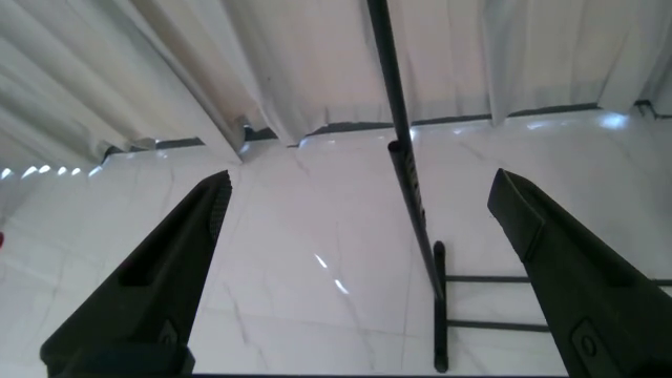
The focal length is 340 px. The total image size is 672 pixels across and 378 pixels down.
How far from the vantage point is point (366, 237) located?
131.0 cm

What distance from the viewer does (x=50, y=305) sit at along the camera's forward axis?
1.656m

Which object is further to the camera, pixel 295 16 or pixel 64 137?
pixel 64 137

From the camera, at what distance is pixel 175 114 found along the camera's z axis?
1.608m

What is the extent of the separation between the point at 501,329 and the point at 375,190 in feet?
2.217

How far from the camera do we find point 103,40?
1.307 meters

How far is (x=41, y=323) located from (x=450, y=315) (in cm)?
187.0

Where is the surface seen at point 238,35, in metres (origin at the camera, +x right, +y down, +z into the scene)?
(-0.355, -0.581, 1.254)

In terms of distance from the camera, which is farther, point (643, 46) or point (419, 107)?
point (419, 107)

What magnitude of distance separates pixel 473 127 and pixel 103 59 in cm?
168.6

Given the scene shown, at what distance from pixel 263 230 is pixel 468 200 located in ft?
2.800

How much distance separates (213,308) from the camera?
52.96 inches

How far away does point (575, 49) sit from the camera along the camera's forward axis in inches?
46.29

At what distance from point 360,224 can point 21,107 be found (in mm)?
2026

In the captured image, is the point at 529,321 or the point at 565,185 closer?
the point at 529,321

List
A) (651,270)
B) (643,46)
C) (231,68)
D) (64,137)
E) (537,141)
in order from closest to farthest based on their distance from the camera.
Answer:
(651,270) < (643,46) < (537,141) < (231,68) < (64,137)

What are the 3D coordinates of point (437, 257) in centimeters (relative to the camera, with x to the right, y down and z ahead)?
(34.4, 22.2, 114.2)

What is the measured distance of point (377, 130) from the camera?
161.2 centimetres

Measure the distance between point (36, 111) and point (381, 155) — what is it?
78.76 inches

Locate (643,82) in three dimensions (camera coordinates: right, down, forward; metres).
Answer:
(1.041, -0.370, 1.136)

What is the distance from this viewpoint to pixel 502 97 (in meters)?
1.329

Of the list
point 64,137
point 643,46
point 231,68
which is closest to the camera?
point 643,46

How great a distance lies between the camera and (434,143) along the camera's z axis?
1.468 metres
